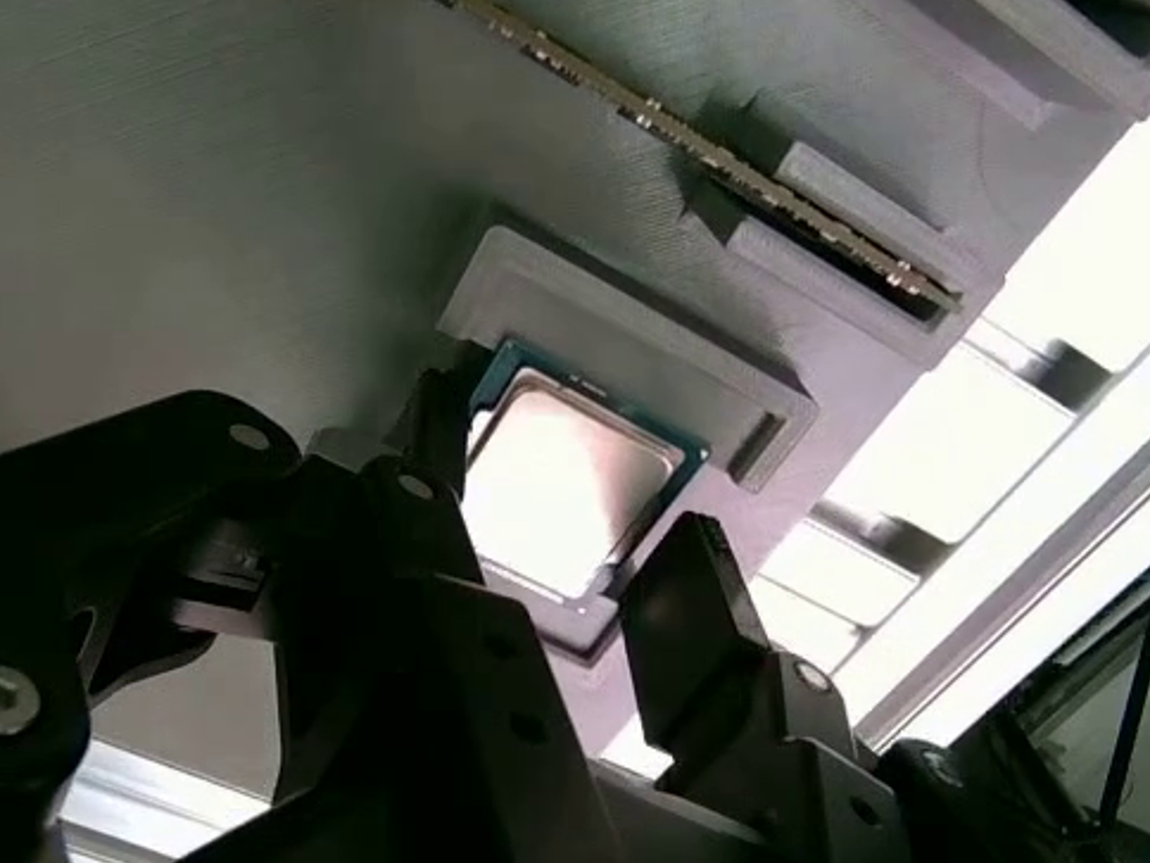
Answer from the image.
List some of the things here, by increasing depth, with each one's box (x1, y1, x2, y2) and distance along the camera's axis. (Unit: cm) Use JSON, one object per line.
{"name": "gray plastic block", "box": [689, 112, 1003, 368], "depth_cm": 12.3}
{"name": "gray plastic block", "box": [440, 223, 817, 490], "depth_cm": 13.4}

